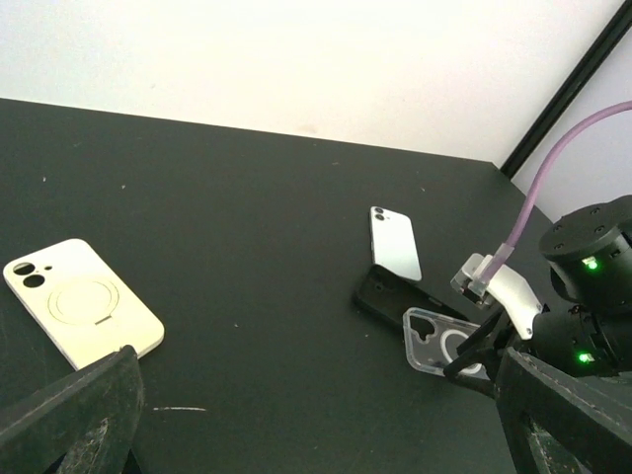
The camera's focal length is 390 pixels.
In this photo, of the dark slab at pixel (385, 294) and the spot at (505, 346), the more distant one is the dark slab at pixel (385, 294).
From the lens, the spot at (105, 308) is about 35.2 cm away.
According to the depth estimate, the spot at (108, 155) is 52.2 cm from the camera.
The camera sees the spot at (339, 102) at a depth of 71.4 cm.
